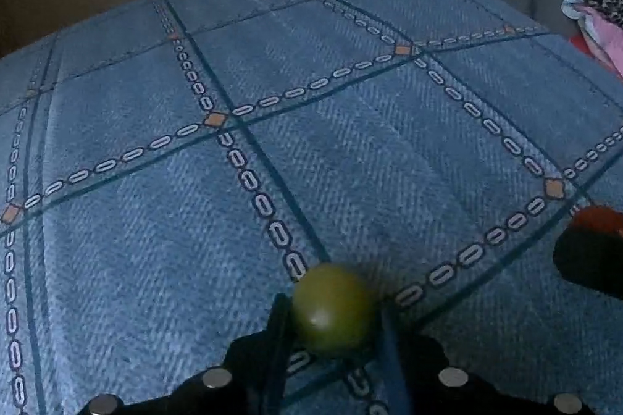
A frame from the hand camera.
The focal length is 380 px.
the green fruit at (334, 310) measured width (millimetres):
25
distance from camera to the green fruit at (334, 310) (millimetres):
106
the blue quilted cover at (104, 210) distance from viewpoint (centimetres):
15
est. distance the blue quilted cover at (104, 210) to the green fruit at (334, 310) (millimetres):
113
